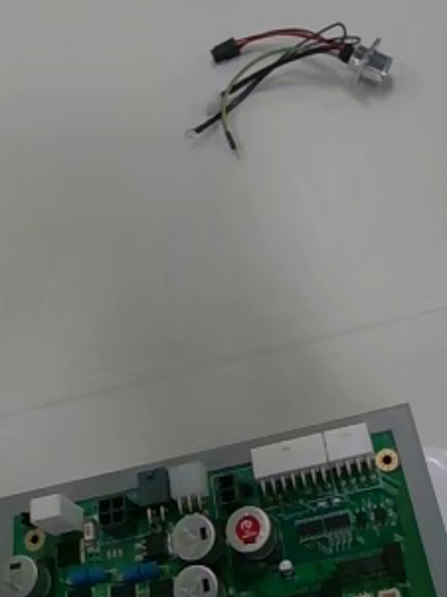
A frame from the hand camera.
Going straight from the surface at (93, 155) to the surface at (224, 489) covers 43.4 cm.
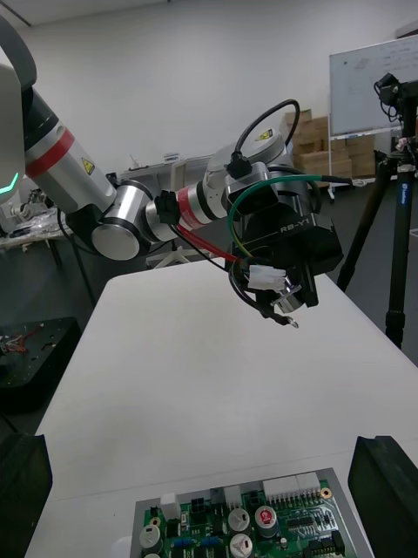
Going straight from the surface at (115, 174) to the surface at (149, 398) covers 468.9 cm.
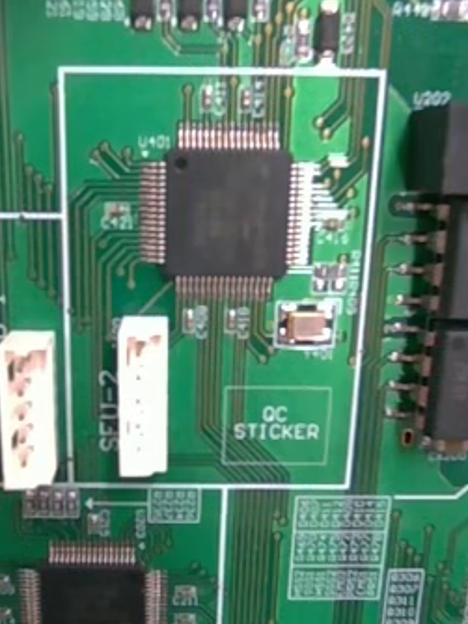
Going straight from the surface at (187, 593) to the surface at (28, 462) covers 2.0 cm.
